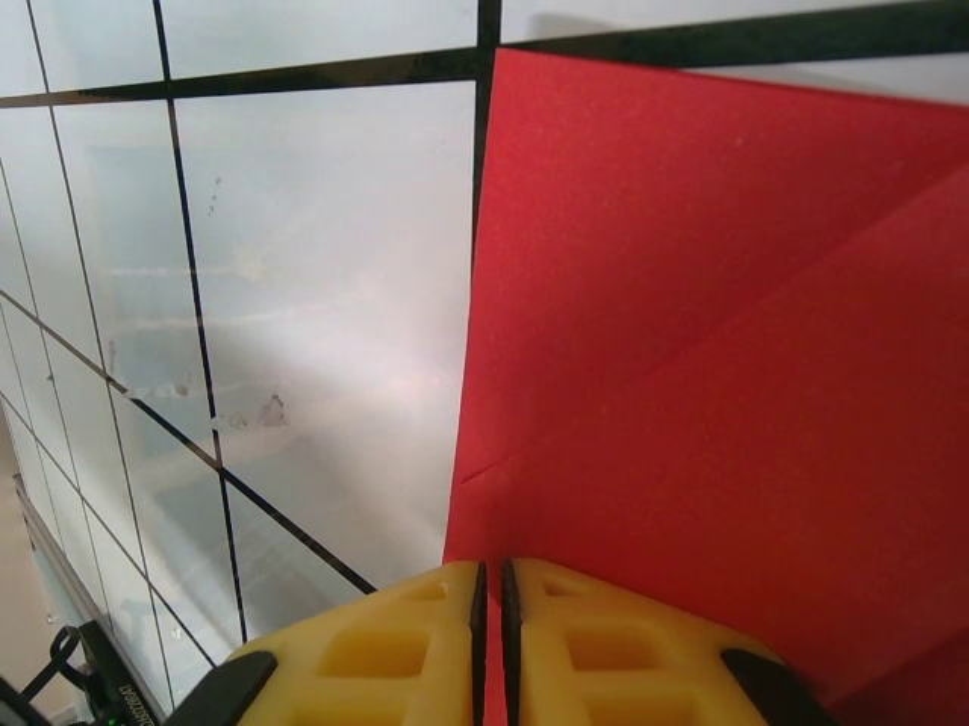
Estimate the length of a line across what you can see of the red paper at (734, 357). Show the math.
True span ≈ 5.7 cm
Edge pixels: (709, 615), (761, 86)
Span in the image = sqrt((761 - 709)^2 + (615 - 86)^2) = 532 px
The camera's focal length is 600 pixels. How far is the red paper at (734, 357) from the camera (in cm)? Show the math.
Distance = focal length * true span / span in the image = 600 * 5.7 / 532 = 6.4 cm
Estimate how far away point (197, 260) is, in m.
0.148
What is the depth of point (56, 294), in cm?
25.9
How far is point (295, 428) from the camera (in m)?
0.133
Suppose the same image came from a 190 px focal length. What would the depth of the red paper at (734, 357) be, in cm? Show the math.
Distance = focal length * true span / span in the image = 190 * 5.7 / 532 = 2.0 cm
